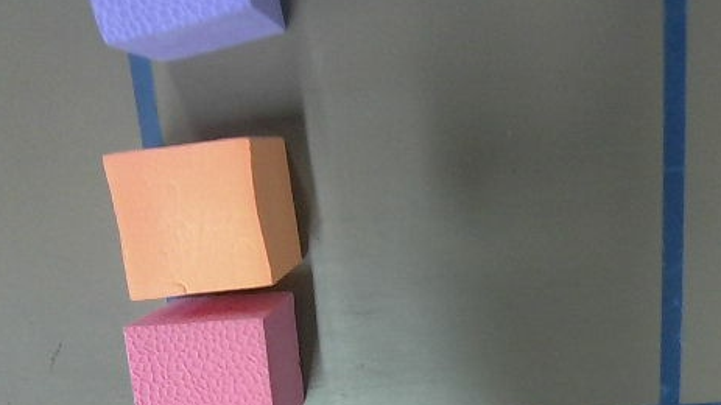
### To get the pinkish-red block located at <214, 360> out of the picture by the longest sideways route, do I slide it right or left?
Right.

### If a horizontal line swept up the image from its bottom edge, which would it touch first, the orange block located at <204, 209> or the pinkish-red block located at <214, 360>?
The pinkish-red block.

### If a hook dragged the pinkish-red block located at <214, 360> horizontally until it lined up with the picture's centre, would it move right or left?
Right.

